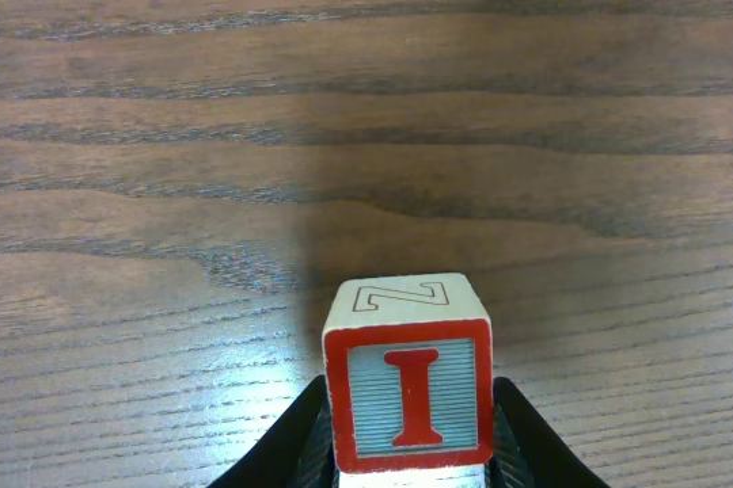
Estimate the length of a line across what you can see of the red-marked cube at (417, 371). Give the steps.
Actual size ≈ 3.0 cm
Edge pixels: (327, 378), (490, 366)
Size in the image = √((490 - 327)² + (378 - 366)²) = 163 px
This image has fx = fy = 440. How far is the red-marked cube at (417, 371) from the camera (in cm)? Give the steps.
Depth = focal length × actual size / size in the image = 440 × 3.0 / 163 = 8.1 cm
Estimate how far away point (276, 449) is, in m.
0.063
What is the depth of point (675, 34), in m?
0.103
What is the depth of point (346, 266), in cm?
10.8
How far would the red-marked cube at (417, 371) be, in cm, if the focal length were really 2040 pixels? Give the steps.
Depth = focal length × actual size / size in the image = 2040 × 3.0 / 163 = 37.5 cm
